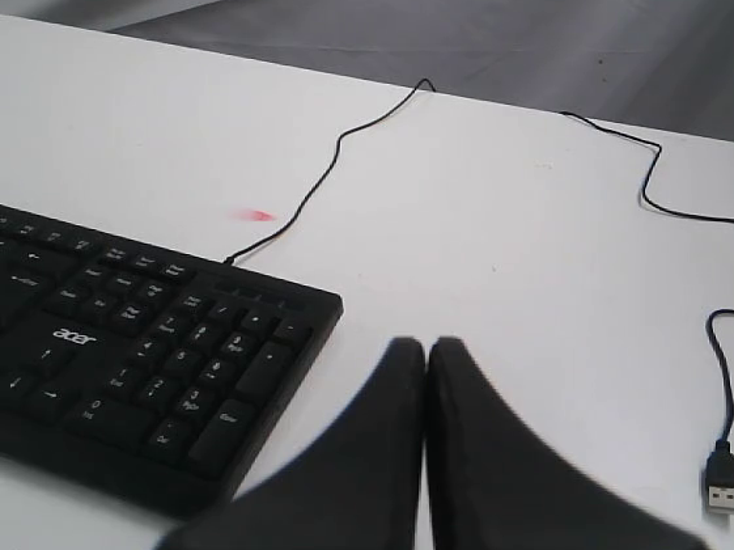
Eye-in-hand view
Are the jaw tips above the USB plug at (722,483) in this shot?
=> Yes
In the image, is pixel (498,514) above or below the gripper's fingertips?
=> Below
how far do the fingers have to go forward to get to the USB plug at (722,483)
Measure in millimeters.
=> Approx. 147 mm
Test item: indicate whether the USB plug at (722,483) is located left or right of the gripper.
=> Right
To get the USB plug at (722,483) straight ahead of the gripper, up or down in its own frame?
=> Down
